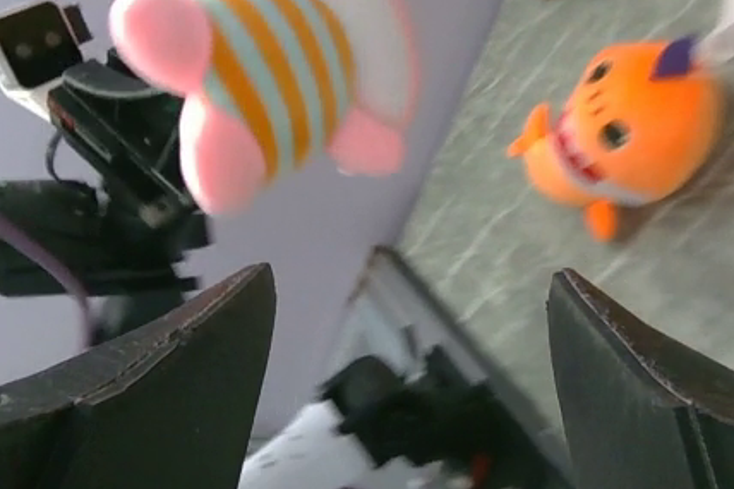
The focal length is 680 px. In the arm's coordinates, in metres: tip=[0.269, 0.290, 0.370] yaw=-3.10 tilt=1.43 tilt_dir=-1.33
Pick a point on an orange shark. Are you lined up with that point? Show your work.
Orange shark: pixel (633, 132)
Spot straight below the gripper: right of the picture
Gap right in the picture: about -0.127 m
Gap up in the picture: about 0.193 m
Picture right, in the arm's axes = (cos(yaw), sin(yaw)) = (cos(-3.10), sin(-3.10)) = (-0.999, -0.042)
Picture up, in the arm's axes = (-sin(yaw), cos(yaw)) = (0.042, -0.999)
Move = gap right * picture right + gap up * picture up = -0.127 * (-0.999, -0.042) + 0.193 * (0.042, -0.999) = (0.135, -0.187) m
Goal = tip + move = (0.269, 0.290) + (0.135, -0.187) = (0.404, 0.103) m
Length of the move = sqrt(0.135^2 + (-0.187)^2) = 0.231 m
Lined up (within 0.02 m)? 0.231 >= 0.02, so no
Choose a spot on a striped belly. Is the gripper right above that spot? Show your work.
Striped belly: pixel (283, 59)
Spot straight below the gripper: right of the picture
Gap right in the picture: about -0.100 m
Gap up in the picture: about 0.124 m
Picture right, in the arm's axes = (cos(yaw), sin(yaw)) = (cos(-3.10), sin(-3.10)) = (-0.999, -0.042)
Picture up, in the arm's axes = (-sin(yaw), cos(yaw)) = (0.042, -0.999)
Move = gap right * picture right + gap up * picture up = -0.100 * (-0.999, -0.042) + 0.124 * (0.042, -0.999) = (0.105, -0.120) m
Goal = tip + move = (0.269, 0.290) + (0.105, -0.120) = (0.374, 0.170) m
Length of the move = sqrt(0.105^2 + (-0.120)^2) = 0.159 m
Lined up (within 0.02 m)? 0.159 >= 0.02, so no
